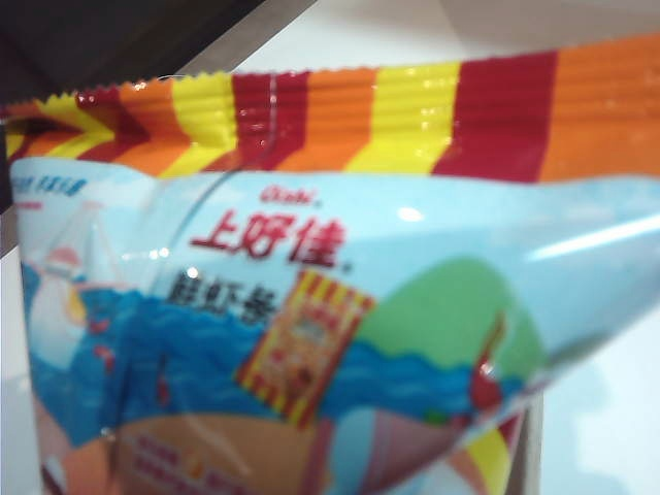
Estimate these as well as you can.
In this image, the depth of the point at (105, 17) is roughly 2.10 m.
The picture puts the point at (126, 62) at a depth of 2.22 m.
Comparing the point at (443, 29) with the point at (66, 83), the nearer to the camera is the point at (443, 29).
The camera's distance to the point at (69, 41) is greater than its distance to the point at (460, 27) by 1.62 m.
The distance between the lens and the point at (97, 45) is 2.11 m.
